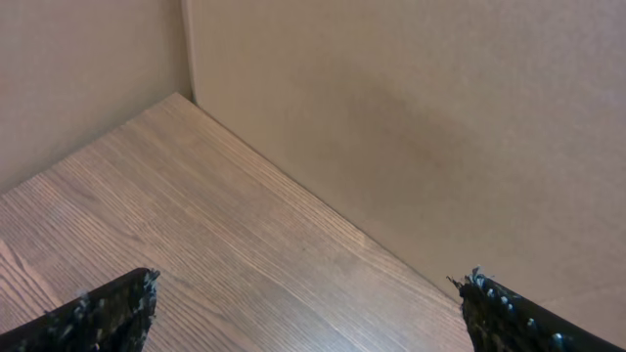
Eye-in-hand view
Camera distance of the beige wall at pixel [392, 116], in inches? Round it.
15 inches
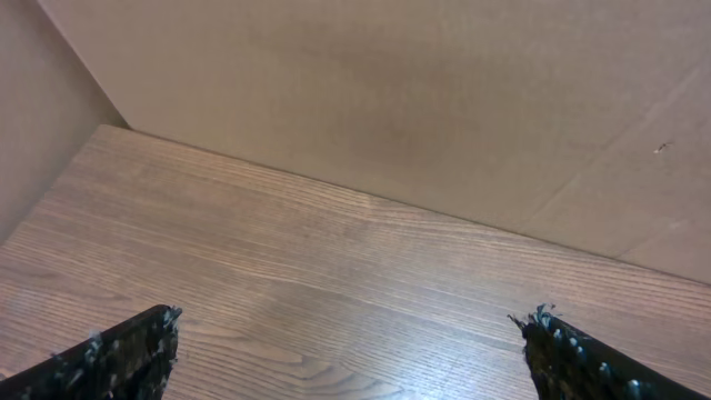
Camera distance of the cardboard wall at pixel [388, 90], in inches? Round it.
15 inches
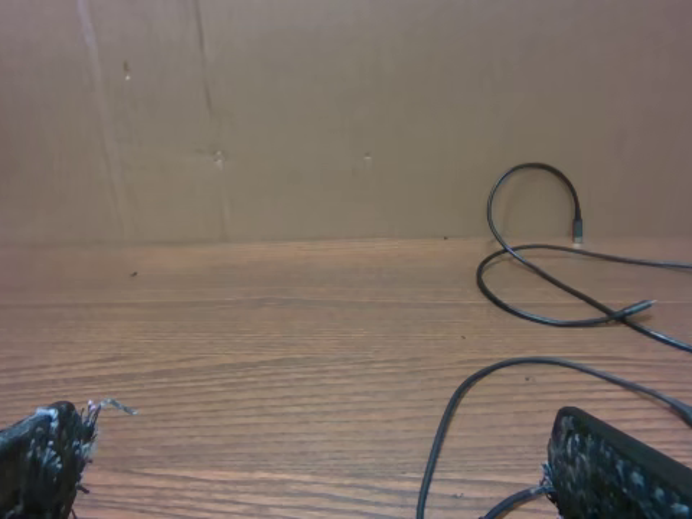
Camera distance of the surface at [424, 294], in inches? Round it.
20 inches
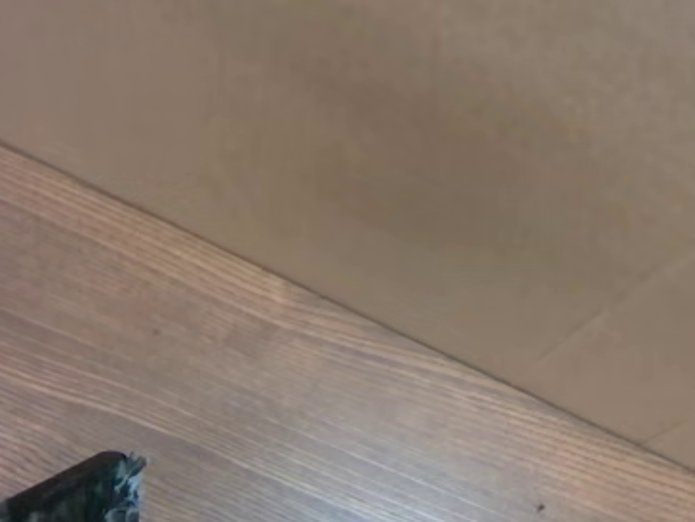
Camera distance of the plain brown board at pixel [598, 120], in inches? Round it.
13 inches
